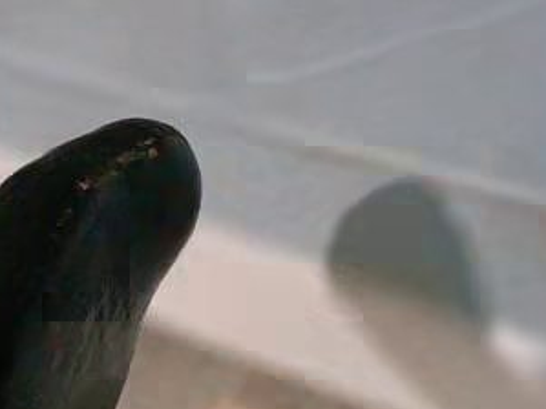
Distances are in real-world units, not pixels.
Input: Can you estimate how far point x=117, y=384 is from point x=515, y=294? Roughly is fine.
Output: 8 centimeters.
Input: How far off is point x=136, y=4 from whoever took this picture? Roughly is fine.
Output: 26 centimeters.
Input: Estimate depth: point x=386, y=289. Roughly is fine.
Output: 14 centimeters.
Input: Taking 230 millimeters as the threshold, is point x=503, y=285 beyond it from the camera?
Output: No.
